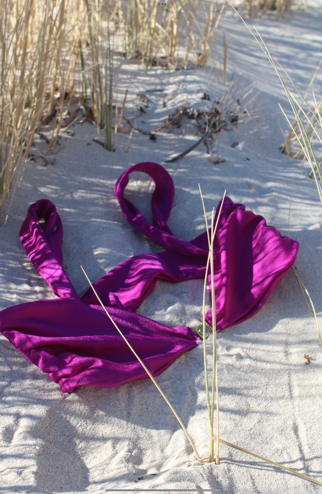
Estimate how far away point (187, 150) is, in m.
2.414
